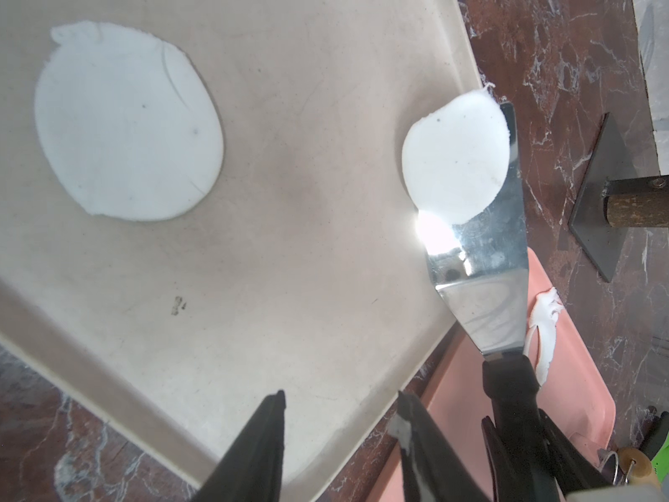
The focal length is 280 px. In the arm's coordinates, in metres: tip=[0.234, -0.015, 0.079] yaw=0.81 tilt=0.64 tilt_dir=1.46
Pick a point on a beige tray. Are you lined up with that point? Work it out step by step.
Beige tray: at (312, 312)
Where the gripper would land if lowered vertically: (277, 340)
Error right in the picture ≈ 0.021 m
Error up in the picture ≈ 0.012 m
Picture right, in the arm's axes = (cos(yaw), sin(yaw)) = (cos(0.81), sin(0.81)) = (0.689, 0.724)
Picture up, in the arm's axes = (-sin(yaw), cos(yaw)) = (-0.724, 0.689)
Move = error right × picture right + error up × picture up = 0.021 × (0.689, 0.724) + 0.012 × (-0.724, 0.689) = (0.006, 0.023) m
Target = tip + move = (0.234, -0.015) + (0.006, 0.023) = (0.240, 0.008) m
Distance to move = √(0.006² + 0.023²) = 0.024 m
Lined up (within 0.02 m)? 0.024 ≥ 0.02, so no
